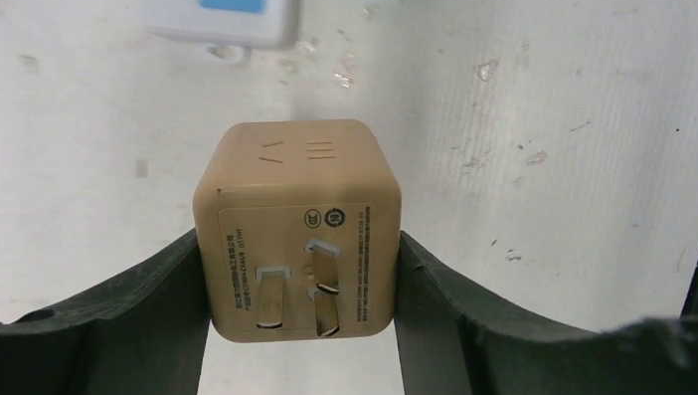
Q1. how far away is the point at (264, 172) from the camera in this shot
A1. 11.5 centimeters

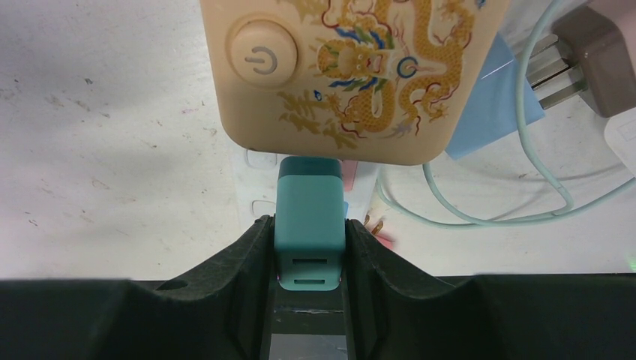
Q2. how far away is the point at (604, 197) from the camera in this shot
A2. 17.9 centimeters

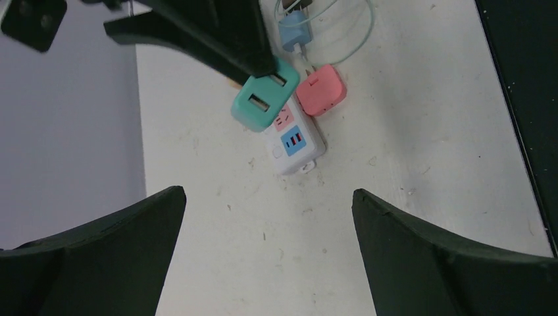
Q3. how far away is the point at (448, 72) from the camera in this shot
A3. 32.0 centimeters

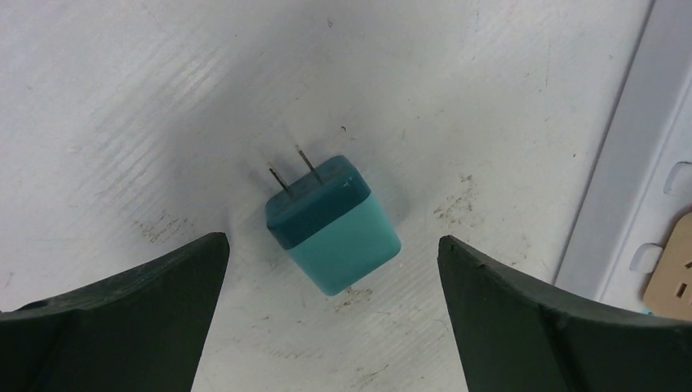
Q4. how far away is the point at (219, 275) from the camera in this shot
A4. 14.3 centimeters

